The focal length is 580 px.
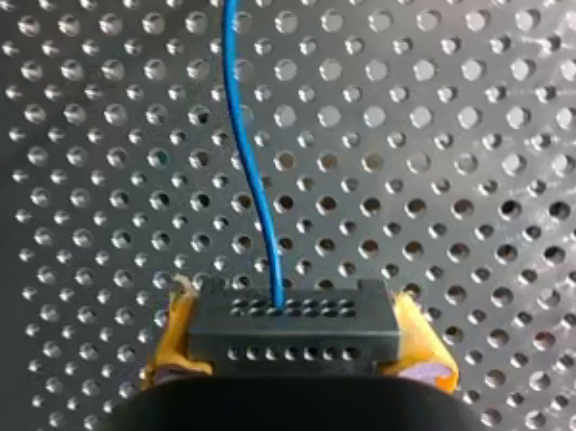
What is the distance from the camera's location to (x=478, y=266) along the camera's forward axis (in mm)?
262

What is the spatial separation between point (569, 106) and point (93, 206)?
219 mm

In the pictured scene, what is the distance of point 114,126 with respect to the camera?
27.3 centimetres

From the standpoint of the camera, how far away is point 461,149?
255 mm

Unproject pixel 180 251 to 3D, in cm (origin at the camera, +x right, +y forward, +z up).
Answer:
(-5.2, 28.0, -1.7)

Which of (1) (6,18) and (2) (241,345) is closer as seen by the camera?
(2) (241,345)

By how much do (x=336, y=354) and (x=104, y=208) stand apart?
0.658 feet

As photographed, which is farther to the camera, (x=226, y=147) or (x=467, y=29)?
(x=226, y=147)

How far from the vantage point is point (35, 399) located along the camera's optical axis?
1.003ft

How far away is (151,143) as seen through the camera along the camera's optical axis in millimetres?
273

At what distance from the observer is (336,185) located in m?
0.265

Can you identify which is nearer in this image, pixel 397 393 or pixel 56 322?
pixel 397 393

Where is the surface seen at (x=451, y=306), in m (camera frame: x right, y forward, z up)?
(0.076, 0.267, -0.042)

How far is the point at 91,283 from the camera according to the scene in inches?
11.40

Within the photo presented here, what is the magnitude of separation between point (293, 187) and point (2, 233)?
149mm

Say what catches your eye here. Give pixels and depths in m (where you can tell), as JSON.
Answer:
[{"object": "blue cable", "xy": [251, 164]}, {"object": "black connector", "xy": [293, 326], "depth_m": 0.109}]

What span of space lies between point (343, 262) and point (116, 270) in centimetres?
11.2

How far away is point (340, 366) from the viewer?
10.9cm
